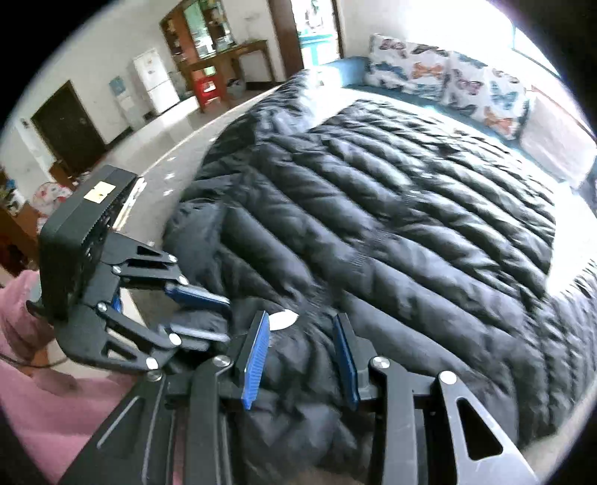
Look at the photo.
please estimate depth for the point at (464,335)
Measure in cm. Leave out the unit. 15.1
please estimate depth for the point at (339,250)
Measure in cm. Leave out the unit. 22.6
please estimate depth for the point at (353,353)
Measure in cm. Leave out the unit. 8.4
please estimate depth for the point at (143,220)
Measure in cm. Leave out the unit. 37.1
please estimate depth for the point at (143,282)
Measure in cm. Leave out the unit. 17.0
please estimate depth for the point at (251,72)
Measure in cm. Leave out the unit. 222.4
